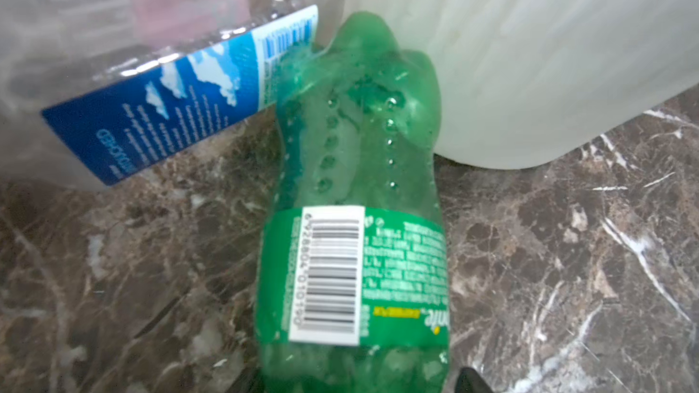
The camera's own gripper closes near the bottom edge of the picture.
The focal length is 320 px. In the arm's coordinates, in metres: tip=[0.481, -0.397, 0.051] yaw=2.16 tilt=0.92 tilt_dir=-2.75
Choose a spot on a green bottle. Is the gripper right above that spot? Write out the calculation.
Green bottle: at (354, 275)
Going straight down, the gripper lands at: (356, 388)
Error right in the image ~ -0.007 m
Error up in the image ~ 0.025 m
Image right, in the arm's axes = (cos(yaw), sin(yaw)) = (cos(2.16), sin(2.16)) = (-0.556, 0.831)
Image up, in the arm's axes = (-sin(yaw), cos(yaw)) = (-0.831, -0.556)
Move = error right * image right + error up * image up = -0.007 * (-0.556, 0.831) + 0.025 * (-0.831, -0.556) = (-0.017, -0.020) m
Target = tip + move = (0.481, -0.397) + (-0.017, -0.020) = (0.464, -0.417) m
Distance to move = sqrt((-0.017)**2 + (-0.020)**2) = 0.026 m
Lined up (within 0.02 m)? 0.026 >= 0.02, so no
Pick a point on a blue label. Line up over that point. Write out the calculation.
Blue label: at (179, 98)
Going straight down, the gripper lands at: (356, 388)
Error right in the image ~ -0.061 m
Error up in the image ~ 0.079 m
Image right, in the arm's axes = (cos(yaw), sin(yaw)) = (cos(2.16), sin(2.16)) = (-0.556, 0.831)
Image up, in the arm's axes = (-sin(yaw), cos(yaw)) = (-0.831, -0.556)
Move = error right * image right + error up * image up = -0.061 * (-0.556, 0.831) + 0.079 * (-0.831, -0.556) = (-0.032, -0.095) m
Target = tip + move = (0.481, -0.397) + (-0.032, -0.095) = (0.449, -0.492) m
Distance to move = sqrt((-0.032)**2 + (-0.095)**2) = 0.100 m
Lined up before the move (within 0.02 m)? 0.100 >= 0.02, so no
